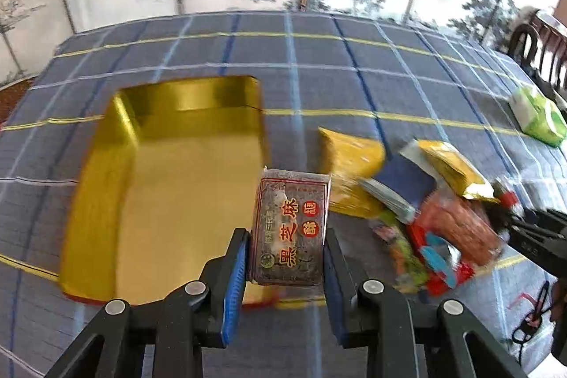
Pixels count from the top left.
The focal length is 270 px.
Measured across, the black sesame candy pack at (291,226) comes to 3.0 cm.
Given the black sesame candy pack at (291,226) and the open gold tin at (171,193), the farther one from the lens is the open gold tin.
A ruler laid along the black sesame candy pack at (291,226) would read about 4.8 cm.
